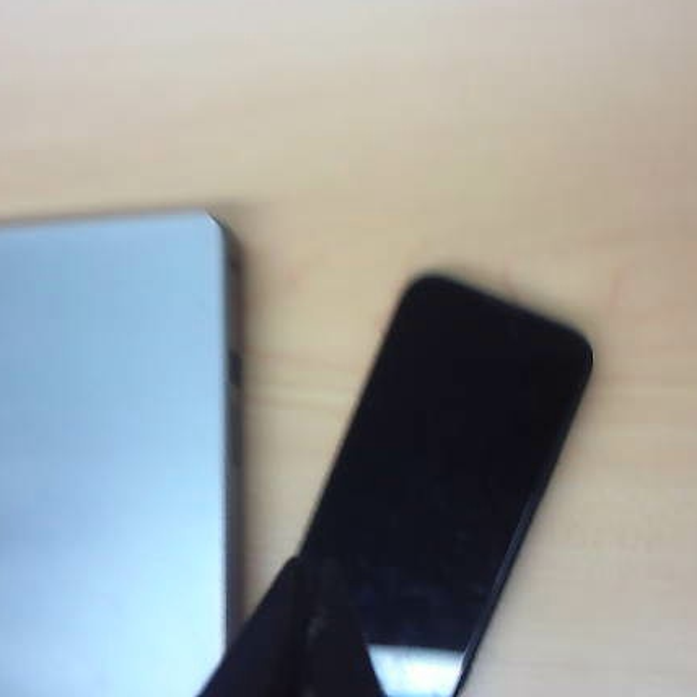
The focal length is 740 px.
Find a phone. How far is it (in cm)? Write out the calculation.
Position in the image: (451, 443)
Endpoints: (339, 454), (524, 530)
Span in pixels = √((524 - 339)² + (530 - 454)²) = 200 px
Real span ≈ 7.9 cm
Depth = focal length × real span / span in pixels = 740 × 7.9 / 200 = 29.2 cm
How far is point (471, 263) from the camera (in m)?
0.308
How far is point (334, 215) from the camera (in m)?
0.323
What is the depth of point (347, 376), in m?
0.317
